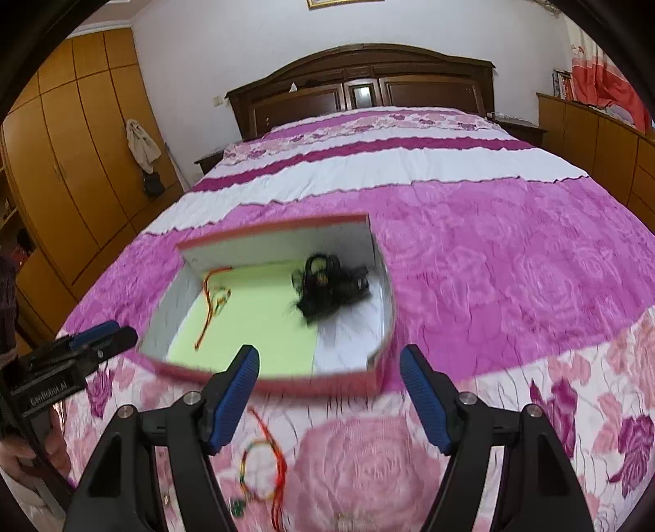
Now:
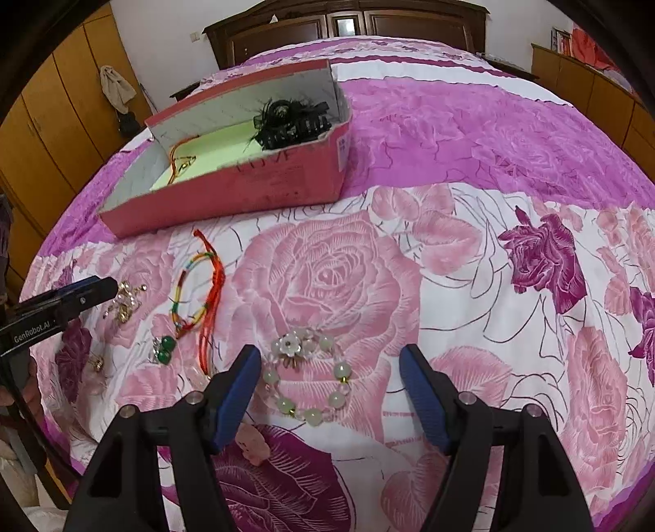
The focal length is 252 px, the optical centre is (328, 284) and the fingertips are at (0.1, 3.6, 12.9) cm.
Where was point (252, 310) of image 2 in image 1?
[313, 495]
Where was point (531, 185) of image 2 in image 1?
[551, 341]
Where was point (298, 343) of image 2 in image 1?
[350, 521]
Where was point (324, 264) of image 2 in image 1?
[368, 461]
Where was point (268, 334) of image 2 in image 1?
[327, 513]
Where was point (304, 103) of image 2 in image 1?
[342, 258]
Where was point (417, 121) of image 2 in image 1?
[453, 283]
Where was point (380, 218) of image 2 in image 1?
[415, 425]
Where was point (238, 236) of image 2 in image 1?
[292, 425]
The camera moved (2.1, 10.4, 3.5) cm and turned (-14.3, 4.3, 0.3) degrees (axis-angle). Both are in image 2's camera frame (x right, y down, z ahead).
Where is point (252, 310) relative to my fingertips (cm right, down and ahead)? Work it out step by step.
Match in image 1: (313, 495)
Lens distortion: too large to triangulate
Depth ≈ 13.9 cm
Right of the camera = (x - centre x) × depth / focal length = (252 - 328) × 13.9 / 252 = -4.2 cm
Down from the camera = (y - centre y) × depth / focal length = (310 - 284) × 13.9 / 252 = 1.4 cm
From the fingertips = (right, down, depth) - fingertips = (-4.2, 1.4, 13.9) - (0.1, 3.6, 12.9) = (-4.3, -2.2, 1.0) cm
If I closed now, would that point be between the fingertips? no
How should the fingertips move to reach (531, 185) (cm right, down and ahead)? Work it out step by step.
Match in image 1: (551, 341)
Lens distortion: too large to triangulate
Depth ≈ 16.3 cm
Right of the camera ≈ 19.0 cm
Down from the camera ≈ -9.2 cm
From the fingertips = (right, down, depth) - fingertips = (19.0, -9.2, 16.3) - (0.1, 3.6, 12.9) = (18.9, -12.8, 3.4) cm
If I closed now, would that point be between the fingertips? no
